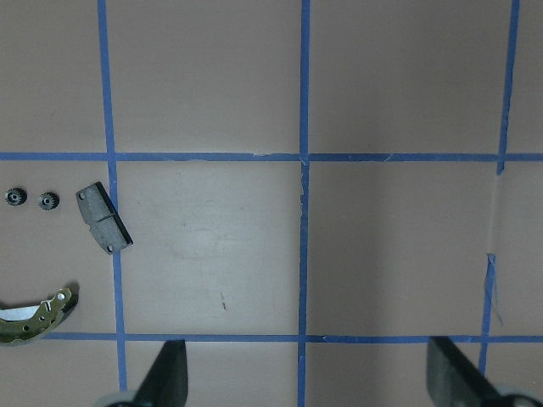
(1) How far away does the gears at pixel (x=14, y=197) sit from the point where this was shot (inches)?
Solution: Estimated at 19 in.
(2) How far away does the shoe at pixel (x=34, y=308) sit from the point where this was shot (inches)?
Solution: Estimated at 20 in.
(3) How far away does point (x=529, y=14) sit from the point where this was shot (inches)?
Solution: Estimated at 18 in.
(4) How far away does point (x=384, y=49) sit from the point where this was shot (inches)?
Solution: Estimated at 18 in.
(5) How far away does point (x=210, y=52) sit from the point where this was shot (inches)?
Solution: Estimated at 18 in.
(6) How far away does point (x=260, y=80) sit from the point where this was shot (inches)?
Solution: Estimated at 19 in.
